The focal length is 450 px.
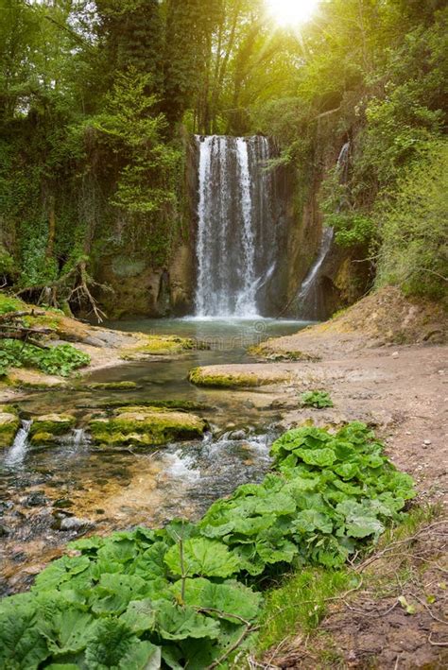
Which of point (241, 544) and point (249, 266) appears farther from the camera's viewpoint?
point (249, 266)

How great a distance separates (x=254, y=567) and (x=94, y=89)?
2160 centimetres

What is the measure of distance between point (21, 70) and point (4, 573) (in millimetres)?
20700

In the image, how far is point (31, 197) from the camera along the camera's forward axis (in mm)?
18219

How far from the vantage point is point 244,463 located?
15.6 feet

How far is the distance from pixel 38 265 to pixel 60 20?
11.1m

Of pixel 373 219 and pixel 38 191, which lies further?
pixel 38 191

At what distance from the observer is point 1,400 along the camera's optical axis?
22.5 feet

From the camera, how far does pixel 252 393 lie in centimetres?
707

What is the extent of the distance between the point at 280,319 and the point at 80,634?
16.5 metres

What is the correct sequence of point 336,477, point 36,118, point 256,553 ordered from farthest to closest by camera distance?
point 36,118 → point 336,477 → point 256,553

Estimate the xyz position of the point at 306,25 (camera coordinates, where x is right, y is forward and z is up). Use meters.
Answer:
(3.99, 21.47, 14.94)

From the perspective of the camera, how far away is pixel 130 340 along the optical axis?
39.0 feet

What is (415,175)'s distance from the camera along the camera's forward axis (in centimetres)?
983

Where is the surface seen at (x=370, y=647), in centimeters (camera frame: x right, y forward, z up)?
(56, 170, -119)

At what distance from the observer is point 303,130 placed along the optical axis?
1873 cm

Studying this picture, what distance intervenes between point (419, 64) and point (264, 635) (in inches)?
576

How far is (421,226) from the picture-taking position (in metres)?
8.57

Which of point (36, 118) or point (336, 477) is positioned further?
point (36, 118)

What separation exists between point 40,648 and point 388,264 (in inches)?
388

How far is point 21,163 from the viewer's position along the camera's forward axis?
18.3 meters

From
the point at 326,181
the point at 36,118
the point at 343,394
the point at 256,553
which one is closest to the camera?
the point at 256,553

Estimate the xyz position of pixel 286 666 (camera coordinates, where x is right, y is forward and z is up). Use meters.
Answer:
(0.24, 1.68, -1.25)
